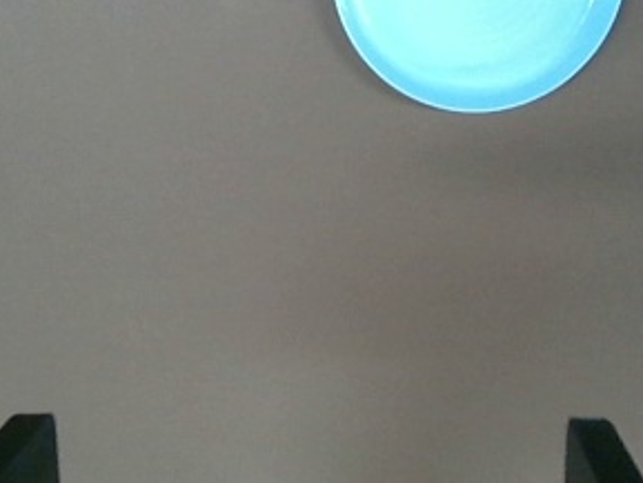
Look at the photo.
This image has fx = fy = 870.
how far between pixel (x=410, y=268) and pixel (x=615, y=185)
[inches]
6.0 inches.
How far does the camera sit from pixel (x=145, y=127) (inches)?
23.3 inches.
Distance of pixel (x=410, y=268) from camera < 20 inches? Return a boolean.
False
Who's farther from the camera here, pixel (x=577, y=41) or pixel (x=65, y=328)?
Pixel (x=65, y=328).
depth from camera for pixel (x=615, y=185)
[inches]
23.1 inches.
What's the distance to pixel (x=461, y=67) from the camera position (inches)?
21.9 inches.
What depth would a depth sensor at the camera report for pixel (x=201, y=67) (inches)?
22.6 inches.
